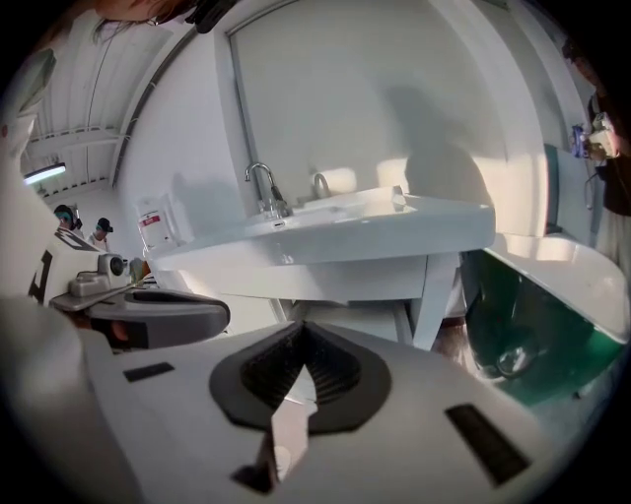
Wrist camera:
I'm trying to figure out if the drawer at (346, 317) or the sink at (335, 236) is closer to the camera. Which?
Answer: The sink.
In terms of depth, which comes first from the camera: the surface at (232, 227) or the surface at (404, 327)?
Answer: The surface at (404, 327).
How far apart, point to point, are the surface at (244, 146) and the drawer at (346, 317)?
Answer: 1076 millimetres.
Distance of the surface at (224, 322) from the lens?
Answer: 106 millimetres.
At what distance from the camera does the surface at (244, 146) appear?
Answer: 785 millimetres.
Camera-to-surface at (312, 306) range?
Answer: 420 millimetres.
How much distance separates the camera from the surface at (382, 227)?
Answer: 158 millimetres.
